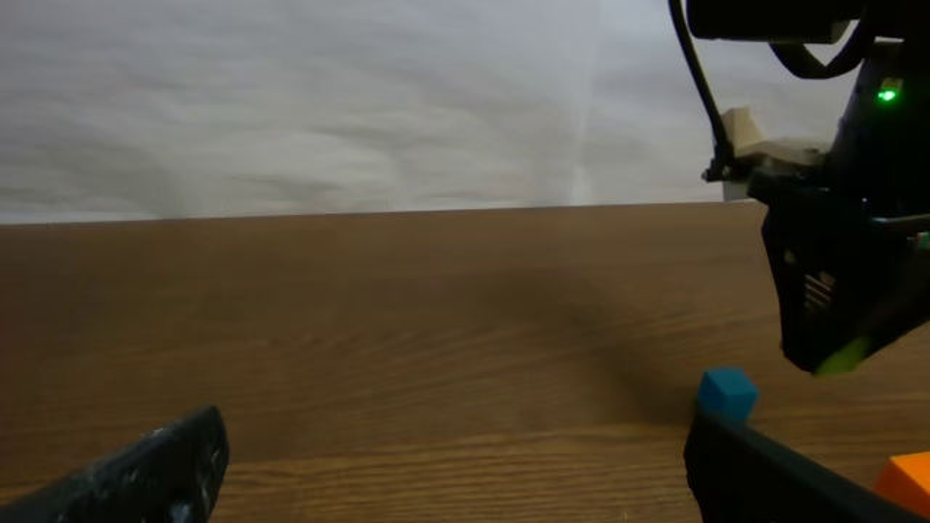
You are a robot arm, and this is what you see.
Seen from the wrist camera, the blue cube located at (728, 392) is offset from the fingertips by 17.5 cm right.
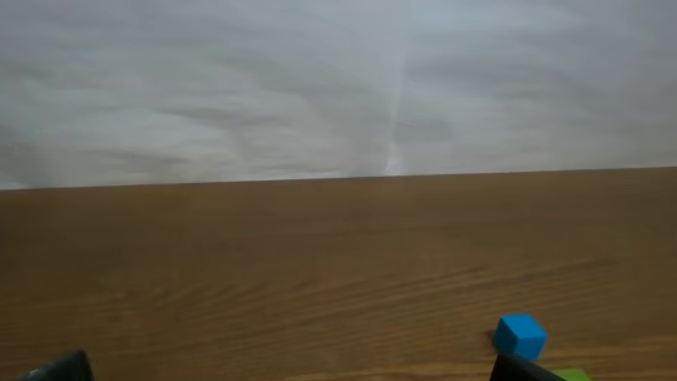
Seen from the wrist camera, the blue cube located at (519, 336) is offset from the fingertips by 17.0 cm right.
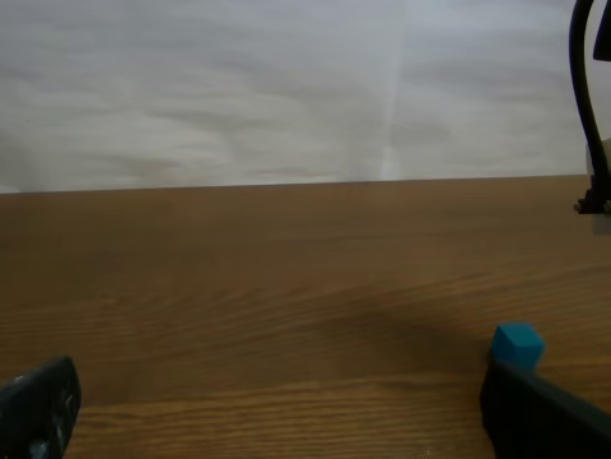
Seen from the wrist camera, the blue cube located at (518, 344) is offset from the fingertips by 17.5 cm right.
